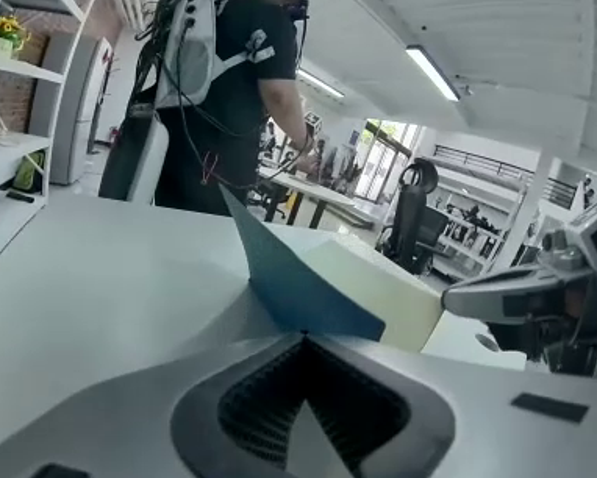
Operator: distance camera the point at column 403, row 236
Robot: The camera is 105 cm from the point at column 403, row 236.
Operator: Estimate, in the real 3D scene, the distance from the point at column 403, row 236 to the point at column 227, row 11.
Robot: My estimate is 111 cm.
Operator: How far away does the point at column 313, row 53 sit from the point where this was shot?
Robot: Roughly 333 cm.
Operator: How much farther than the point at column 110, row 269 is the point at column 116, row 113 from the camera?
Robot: Roughly 336 cm.
